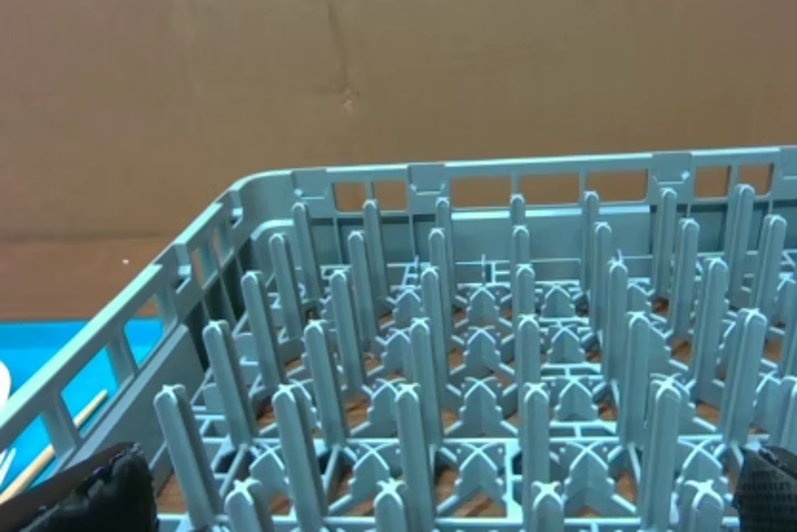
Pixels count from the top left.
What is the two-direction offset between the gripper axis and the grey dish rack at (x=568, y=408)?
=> right by 7.2 centimeters, down by 16.9 centimeters
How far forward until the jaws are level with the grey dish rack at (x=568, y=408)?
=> 22.7 centimeters
